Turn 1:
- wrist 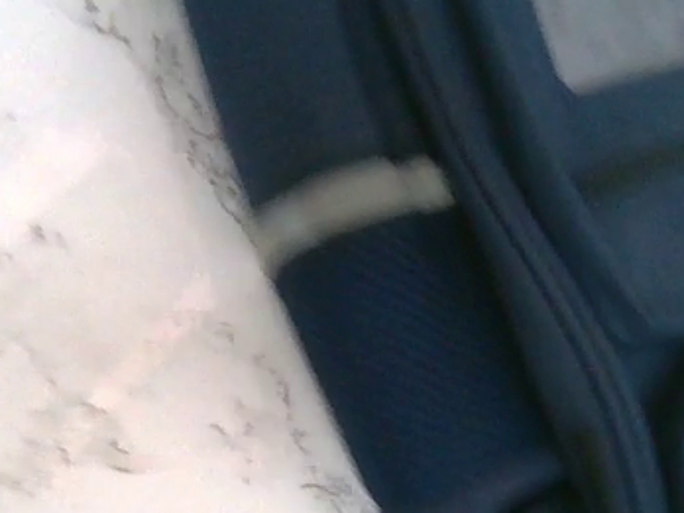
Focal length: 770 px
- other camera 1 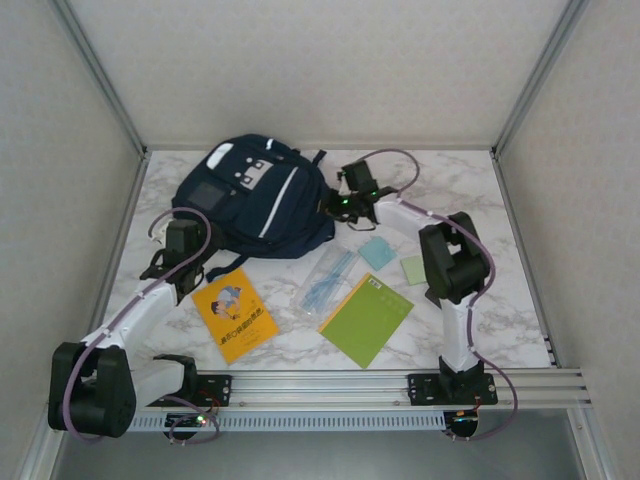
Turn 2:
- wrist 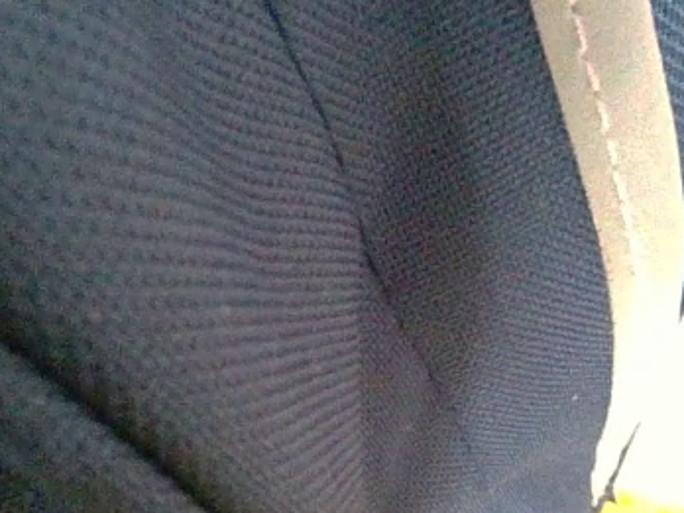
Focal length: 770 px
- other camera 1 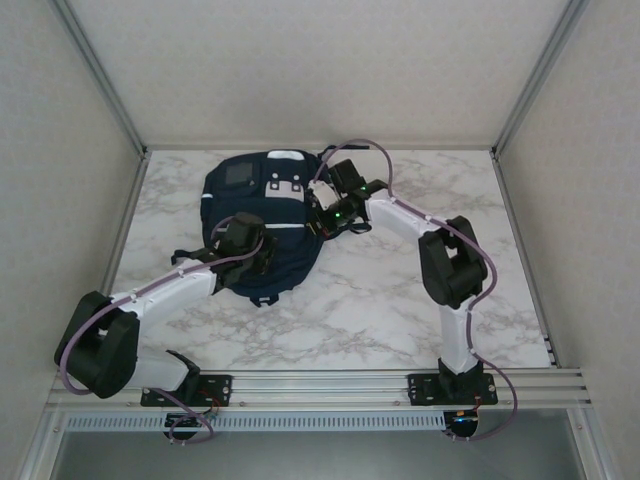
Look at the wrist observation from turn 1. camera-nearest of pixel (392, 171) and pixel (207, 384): pixel (392, 171)
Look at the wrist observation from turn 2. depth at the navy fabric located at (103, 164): 0.047m
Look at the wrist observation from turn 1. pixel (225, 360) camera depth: 0.190m
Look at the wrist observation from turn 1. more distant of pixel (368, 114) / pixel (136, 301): pixel (136, 301)
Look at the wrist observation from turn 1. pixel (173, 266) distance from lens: 0.191m
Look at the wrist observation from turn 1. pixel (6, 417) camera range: 0.165m
